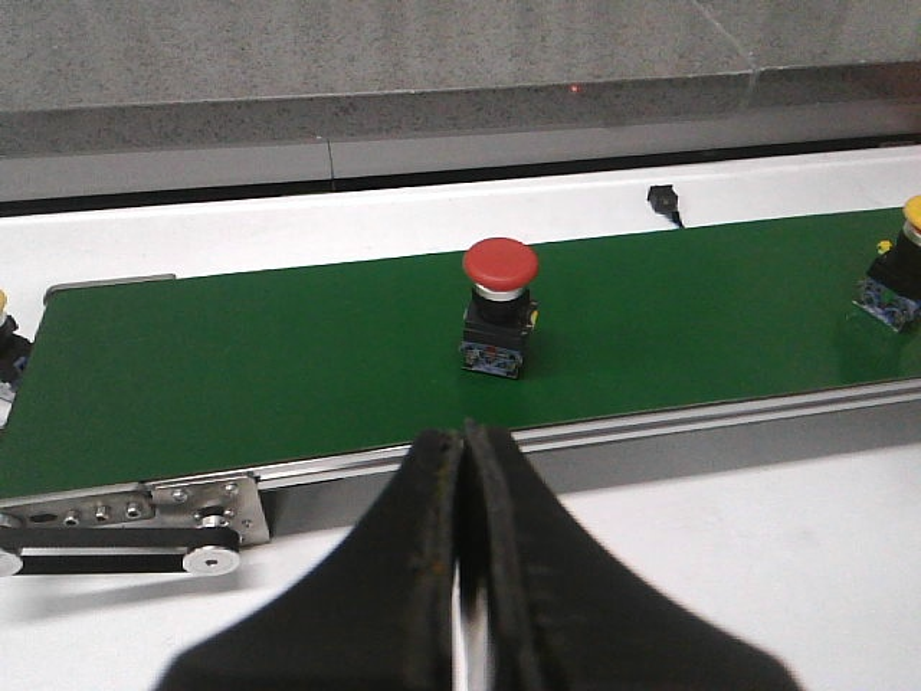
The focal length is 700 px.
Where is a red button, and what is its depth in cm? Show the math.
Location: (500, 265)
Edges: (464, 264), (537, 264)
Apparent size = 537 - 464 = 73 px
Actual size ≈ 3.6 cm
Distance = focal length × actual size / apparent size = 700 × 3.6 / 73 = 34.5 cm
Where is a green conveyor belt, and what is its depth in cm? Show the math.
Location: (219, 373)
Edges: (19, 396), (852, 291)
Apparent size = √((852 - 19)² + (396 - 291)²) = 840 px
Actual size ≈ 49.1 cm
Distance = focal length × actual size / apparent size = 700 × 49.1 / 840 = 40.9 cm
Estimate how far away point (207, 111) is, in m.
0.560
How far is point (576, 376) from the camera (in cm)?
39.7
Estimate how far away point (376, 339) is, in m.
0.416
